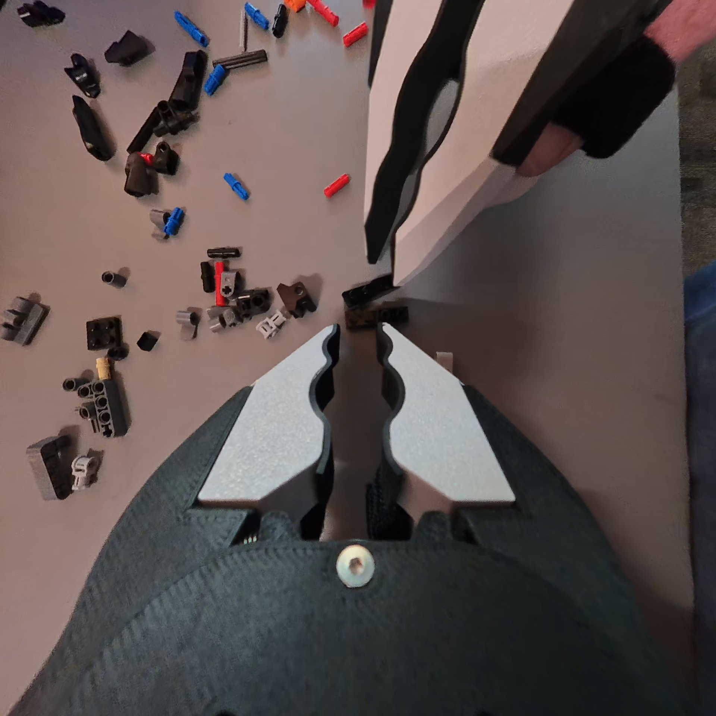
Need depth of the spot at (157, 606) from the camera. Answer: Estimated at 4 cm.
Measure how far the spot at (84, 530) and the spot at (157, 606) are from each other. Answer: ~17 cm
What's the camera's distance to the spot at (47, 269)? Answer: It's about 17 cm away.
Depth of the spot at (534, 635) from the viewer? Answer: Roughly 4 cm from the viewpoint.
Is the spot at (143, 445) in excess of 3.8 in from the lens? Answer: yes
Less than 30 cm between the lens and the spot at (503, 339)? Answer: yes
